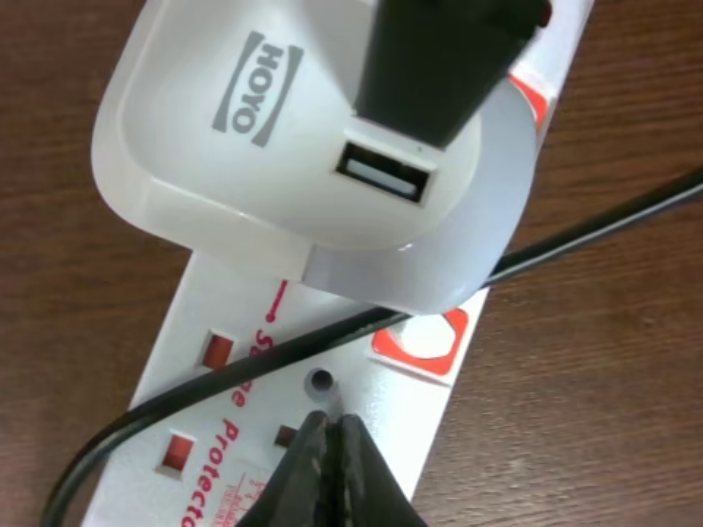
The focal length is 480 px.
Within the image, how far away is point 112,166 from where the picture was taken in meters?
0.069

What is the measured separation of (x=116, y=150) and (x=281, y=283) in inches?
1.67

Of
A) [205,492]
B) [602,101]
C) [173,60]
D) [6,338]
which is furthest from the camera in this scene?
[602,101]

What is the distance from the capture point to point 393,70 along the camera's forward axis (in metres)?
0.054

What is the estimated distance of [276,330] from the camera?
0.099 meters

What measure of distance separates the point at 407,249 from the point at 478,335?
73 millimetres

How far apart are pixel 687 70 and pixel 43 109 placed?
0.602ft

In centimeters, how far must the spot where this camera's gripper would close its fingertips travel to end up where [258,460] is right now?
1.8

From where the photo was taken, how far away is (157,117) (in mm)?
66

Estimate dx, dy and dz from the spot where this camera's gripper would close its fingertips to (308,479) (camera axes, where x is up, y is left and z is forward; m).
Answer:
(0.005, 0.003, -0.029)

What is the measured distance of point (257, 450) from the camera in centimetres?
9.8

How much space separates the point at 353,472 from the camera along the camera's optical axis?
0.224 feet

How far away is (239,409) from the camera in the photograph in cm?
9.8

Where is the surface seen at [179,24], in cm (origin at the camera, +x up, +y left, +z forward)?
(3.4, 2.5, 6.7)

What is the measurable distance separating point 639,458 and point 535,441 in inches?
1.24

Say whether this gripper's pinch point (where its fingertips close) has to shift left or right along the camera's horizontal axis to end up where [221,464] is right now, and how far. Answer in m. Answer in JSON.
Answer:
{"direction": "left", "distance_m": 0.024}

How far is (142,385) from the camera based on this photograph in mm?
98

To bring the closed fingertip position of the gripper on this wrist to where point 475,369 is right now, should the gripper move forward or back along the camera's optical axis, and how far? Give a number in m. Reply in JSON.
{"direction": "forward", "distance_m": 0.038}

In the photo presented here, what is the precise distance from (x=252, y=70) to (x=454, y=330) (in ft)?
0.225

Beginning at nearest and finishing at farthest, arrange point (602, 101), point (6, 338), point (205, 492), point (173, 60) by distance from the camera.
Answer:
point (173, 60) < point (205, 492) < point (6, 338) < point (602, 101)

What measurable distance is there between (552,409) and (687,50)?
11.4 cm

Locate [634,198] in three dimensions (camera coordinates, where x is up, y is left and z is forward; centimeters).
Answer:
(1.9, -8.2, 13.9)

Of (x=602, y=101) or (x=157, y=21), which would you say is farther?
(x=602, y=101)

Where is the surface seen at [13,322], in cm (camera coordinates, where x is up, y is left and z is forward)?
(-1.5, 8.7, 11.9)

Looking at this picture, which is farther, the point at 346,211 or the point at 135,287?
the point at 135,287

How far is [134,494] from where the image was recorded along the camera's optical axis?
0.314ft

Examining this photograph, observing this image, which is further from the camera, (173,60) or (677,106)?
(677,106)
